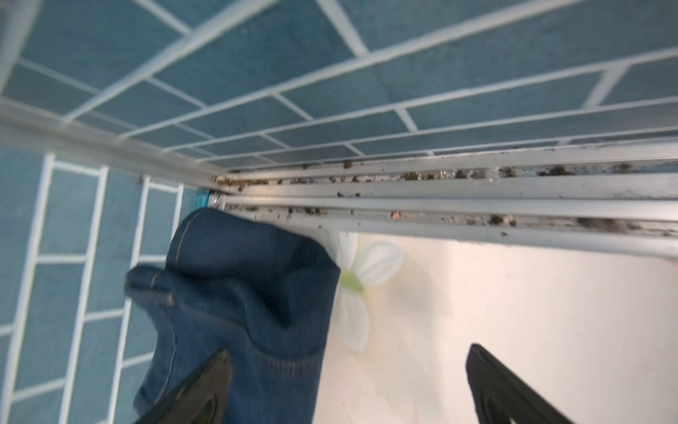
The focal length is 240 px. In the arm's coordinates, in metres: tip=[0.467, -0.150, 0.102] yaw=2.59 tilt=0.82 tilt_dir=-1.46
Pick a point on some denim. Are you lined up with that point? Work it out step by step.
Denim: pixel (241, 293)
Spot straight below the gripper: (414, 311)
Gap right in the picture: about -0.120 m
Gap up in the picture: about 0.008 m
Picture right, in the arm's axes = (cos(yaw), sin(yaw)) = (cos(2.59), sin(2.59)) = (-0.852, 0.524)
Picture up, in the arm's axes = (-sin(yaw), cos(yaw)) = (-0.524, -0.852)
Move = gap right * picture right + gap up * picture up = -0.120 * (-0.852, 0.524) + 0.008 * (-0.524, -0.852) = (0.098, -0.070) m
Goal = tip + move = (0.467, -0.150) + (0.098, -0.070) = (0.565, -0.220) m
Length of the move = sqrt(0.098^2 + (-0.070)^2) = 0.120 m
Lined up (within 0.02 m)? 0.120 >= 0.02, so no
